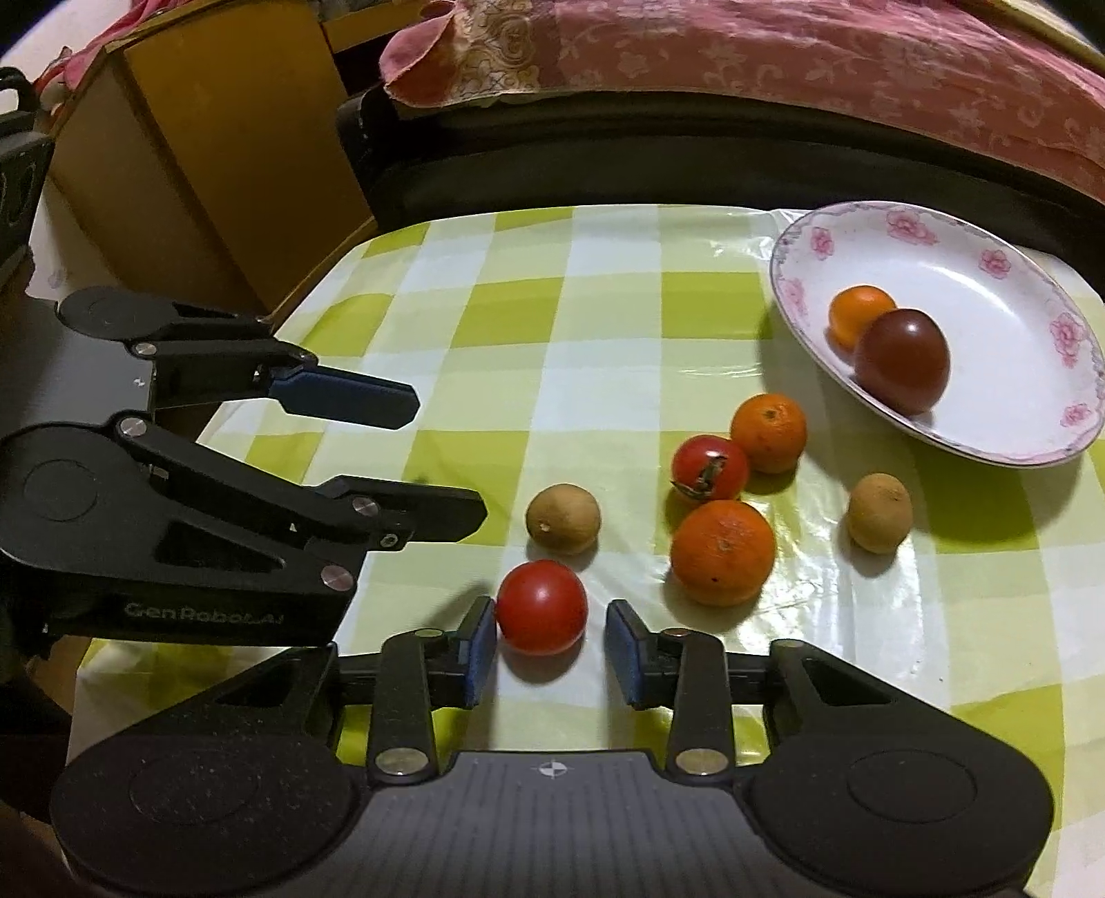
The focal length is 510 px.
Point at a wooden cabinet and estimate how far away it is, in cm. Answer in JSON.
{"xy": [206, 159], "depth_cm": 45.9}
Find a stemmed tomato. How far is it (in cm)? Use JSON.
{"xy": [709, 468], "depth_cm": 16.4}
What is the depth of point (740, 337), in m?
0.228
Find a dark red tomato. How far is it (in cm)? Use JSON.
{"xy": [901, 360], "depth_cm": 15.7}
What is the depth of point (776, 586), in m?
0.163
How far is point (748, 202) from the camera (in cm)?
28.1
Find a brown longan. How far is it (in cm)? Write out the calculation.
Pixel: (563, 519)
Opposite edges: (525, 520), (601, 520)
Apparent size = 601 - 525 = 76 px
Physical size ~ 2.7 cm
Distance from the camera = focal length * physical size / apparent size = 510 * 2.7 / 76 = 18.1 cm
